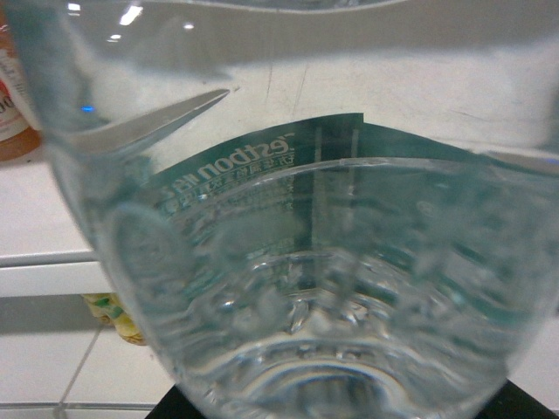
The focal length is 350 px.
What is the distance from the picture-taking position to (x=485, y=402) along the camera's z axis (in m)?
0.073

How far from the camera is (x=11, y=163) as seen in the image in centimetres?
38.9

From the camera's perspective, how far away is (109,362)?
50.7 cm

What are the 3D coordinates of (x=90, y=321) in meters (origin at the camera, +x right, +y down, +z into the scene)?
(-0.319, 0.173, 0.567)

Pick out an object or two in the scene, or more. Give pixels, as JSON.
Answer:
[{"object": "clear ribbed water bottle", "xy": [297, 288]}]

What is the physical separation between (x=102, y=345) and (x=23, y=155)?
299mm

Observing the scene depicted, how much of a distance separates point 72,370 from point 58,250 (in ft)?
1.181

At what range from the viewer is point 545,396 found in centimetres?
38.6

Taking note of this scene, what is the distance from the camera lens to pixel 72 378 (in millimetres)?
500

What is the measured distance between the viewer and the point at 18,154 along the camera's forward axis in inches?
15.59

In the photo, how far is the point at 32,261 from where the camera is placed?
0.259m

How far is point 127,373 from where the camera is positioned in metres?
0.490

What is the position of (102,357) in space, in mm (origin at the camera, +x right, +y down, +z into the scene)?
(-272, 211, 515)

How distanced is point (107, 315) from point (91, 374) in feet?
0.293
